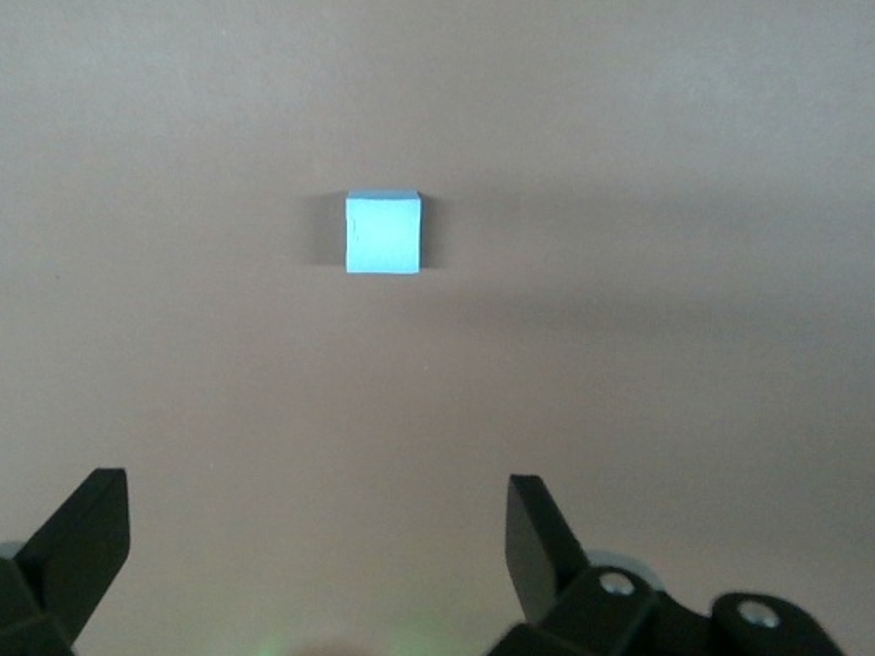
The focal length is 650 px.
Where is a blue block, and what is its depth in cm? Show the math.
Pixel: (381, 218)
Edge pixels: (383, 191), (383, 273)
Size in pixels = 273 - 191 = 82 px
Actual size ≈ 6.6 cm
Distance = focal length * actual size / size in pixels = 650 * 6.6 / 82 = 52.3 cm
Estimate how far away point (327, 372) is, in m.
0.605
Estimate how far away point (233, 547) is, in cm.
64.4
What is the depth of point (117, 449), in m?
0.627
